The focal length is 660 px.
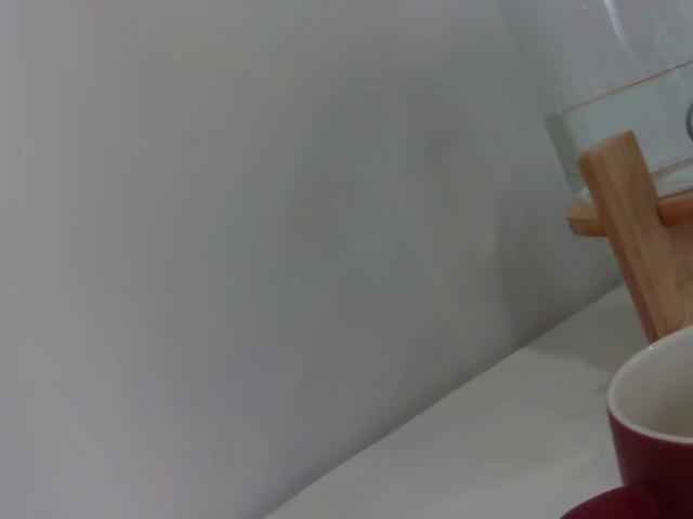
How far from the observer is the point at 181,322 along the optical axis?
0.408 metres

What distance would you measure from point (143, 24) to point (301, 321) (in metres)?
0.210

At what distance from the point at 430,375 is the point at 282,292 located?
0.431 feet

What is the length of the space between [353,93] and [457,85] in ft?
0.290

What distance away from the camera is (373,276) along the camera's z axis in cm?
46.8

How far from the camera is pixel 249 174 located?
42.8 cm

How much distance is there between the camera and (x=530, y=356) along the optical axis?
1.585 feet

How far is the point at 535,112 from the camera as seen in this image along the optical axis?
0.528 m

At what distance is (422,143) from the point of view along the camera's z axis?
0.485 metres

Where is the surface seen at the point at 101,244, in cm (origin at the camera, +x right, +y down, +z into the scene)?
(-13.9, -1.0, 38.7)

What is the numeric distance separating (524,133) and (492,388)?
8.08 inches

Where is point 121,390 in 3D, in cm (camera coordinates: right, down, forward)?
(-12.8, 7.6, 39.2)

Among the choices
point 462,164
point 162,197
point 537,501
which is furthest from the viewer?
point 462,164

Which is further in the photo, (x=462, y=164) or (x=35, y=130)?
(x=462, y=164)

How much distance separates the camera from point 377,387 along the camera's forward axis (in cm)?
46.7

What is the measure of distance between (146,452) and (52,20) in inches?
10.09

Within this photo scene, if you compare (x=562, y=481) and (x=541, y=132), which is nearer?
(x=562, y=481)

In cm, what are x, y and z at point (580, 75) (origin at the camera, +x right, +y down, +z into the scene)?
(14.5, -11.3, 39.9)

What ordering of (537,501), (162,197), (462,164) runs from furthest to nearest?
(462,164), (162,197), (537,501)

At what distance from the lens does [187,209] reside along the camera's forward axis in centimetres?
41.0

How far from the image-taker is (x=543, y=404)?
40.5 cm

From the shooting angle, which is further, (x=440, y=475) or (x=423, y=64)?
(x=423, y=64)

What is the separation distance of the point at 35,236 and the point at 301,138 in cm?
17.6
